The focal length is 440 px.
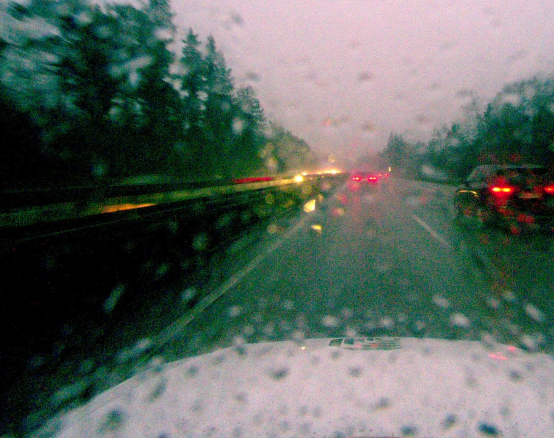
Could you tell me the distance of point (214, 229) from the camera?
36.2 feet

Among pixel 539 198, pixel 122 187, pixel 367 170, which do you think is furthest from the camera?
pixel 367 170

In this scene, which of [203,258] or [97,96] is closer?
[203,258]

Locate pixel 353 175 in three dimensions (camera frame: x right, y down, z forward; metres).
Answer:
(5.15, -2.86, 29.05)

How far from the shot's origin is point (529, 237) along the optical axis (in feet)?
27.6

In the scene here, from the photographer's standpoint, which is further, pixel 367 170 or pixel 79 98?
pixel 79 98

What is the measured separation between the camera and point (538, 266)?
8.27 meters

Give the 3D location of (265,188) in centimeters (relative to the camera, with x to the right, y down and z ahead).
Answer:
(-39, -131, 1903)

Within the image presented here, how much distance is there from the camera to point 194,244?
828 centimetres

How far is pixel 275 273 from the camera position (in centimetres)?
690

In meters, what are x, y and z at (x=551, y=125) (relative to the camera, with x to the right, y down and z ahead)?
(5.71, -1.88, 8.17)

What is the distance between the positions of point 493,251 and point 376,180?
20.7m

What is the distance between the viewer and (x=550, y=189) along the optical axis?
8282mm

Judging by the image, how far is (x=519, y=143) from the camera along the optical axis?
8.43m

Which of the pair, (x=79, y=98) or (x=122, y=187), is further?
(x=79, y=98)

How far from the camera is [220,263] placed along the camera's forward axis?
7844mm

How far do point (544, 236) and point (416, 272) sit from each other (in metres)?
4.11

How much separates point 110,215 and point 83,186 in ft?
3.67

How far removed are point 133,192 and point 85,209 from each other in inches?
46.0

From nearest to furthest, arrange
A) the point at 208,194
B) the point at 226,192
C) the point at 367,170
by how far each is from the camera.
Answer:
the point at 208,194
the point at 226,192
the point at 367,170

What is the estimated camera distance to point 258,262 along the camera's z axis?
7.95 meters

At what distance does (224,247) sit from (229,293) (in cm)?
325

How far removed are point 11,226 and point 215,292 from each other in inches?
97.0
